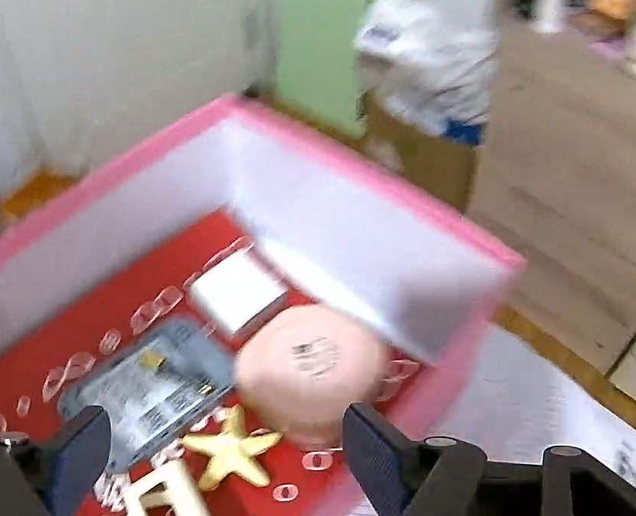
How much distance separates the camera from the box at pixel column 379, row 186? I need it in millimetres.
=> 302 mm
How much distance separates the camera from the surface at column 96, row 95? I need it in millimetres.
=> 1373 mm
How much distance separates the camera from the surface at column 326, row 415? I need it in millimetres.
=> 279 mm
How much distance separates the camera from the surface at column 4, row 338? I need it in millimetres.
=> 292 mm
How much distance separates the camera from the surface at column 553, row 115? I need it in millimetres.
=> 930 mm
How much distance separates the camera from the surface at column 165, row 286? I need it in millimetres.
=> 347 mm
